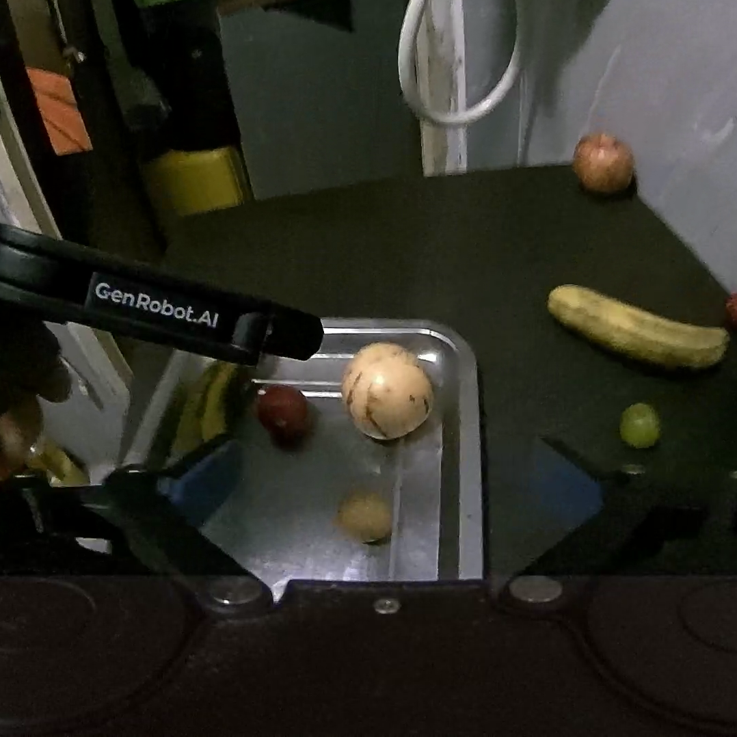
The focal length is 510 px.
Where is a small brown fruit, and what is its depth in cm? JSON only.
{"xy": [365, 517], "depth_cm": 23.4}
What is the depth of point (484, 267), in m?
0.40
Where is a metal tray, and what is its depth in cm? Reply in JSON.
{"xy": [459, 395], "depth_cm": 29.5}
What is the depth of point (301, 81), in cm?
101.1
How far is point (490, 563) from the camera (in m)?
0.23
